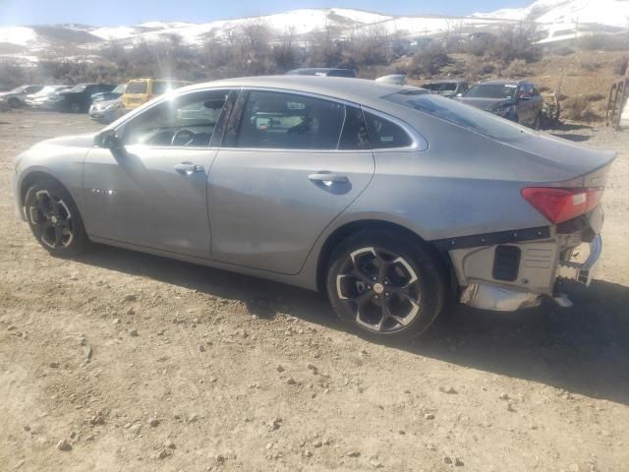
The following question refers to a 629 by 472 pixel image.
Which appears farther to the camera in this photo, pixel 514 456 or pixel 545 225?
pixel 545 225

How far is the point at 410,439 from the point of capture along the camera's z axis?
2.63 m

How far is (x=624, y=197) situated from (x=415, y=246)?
17.4 ft

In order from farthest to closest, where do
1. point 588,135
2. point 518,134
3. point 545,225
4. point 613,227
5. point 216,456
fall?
point 588,135
point 613,227
point 518,134
point 545,225
point 216,456

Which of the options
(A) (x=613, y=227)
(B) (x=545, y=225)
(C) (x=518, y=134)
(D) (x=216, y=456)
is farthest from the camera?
(A) (x=613, y=227)

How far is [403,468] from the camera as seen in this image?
2.44 meters

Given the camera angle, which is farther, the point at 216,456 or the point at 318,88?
the point at 318,88

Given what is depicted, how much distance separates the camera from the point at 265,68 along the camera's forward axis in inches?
1714

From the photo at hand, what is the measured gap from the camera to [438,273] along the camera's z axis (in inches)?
127

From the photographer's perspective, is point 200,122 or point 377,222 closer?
point 377,222

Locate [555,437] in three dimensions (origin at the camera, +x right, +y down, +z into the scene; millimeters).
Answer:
(1151, 959, 2635)

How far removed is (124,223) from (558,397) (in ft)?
10.7

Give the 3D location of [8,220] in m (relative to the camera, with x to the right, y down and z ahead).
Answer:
(-3.40, -0.17, 6.14)

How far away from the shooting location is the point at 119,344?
11.4ft

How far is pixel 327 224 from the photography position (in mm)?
3447

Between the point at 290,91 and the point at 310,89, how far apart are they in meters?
0.15

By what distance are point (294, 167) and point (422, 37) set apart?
67.2 meters

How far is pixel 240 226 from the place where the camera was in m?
3.77

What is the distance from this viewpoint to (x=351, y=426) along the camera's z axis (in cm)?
272

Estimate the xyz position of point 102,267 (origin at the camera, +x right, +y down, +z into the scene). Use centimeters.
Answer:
(-180, 27, 468)

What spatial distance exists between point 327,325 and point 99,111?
2135 cm

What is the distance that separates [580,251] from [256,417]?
2431 millimetres

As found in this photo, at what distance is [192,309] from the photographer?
3.96 m
